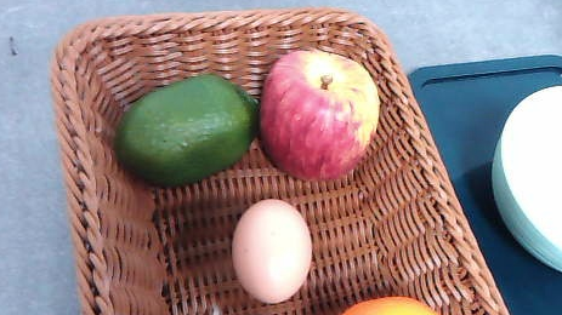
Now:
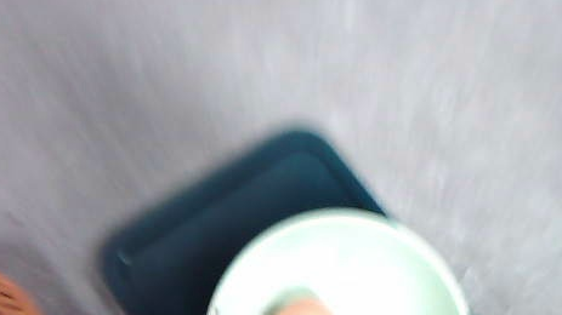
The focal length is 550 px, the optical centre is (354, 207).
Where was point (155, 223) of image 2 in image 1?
[447, 74]
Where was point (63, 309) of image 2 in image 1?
hidden
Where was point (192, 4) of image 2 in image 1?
out of view
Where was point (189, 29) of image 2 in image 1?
out of view
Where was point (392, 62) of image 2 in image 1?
out of view
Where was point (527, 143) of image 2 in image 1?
out of view
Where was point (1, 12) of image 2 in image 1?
out of view
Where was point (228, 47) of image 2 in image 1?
out of view
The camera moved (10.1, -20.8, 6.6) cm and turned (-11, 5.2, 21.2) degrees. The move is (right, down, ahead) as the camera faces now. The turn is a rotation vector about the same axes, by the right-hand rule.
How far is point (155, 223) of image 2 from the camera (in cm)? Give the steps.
Match in image 1: (447, 74)
Lens distortion: small
Without the rotation = (447, 74) rotated by (11, -5.2, -21.2) degrees = (324, -59)
Disparity in y = -59 - 223 = -282 px
Pixels from centre = -59 - 207 = -266 px
Depth = (focal length * move down - pixels from centre * move ahead) / disparity = (550 * (-20.8) - (-266) * 6.6) / (-282) = (-11440 - (-1755.6)) / (-282) = -9684.4 / (-282) = 34.3 cm
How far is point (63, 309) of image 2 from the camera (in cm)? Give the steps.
Match in image 1: hidden, so can't triangulate
Depth ≈ 32.3 cm
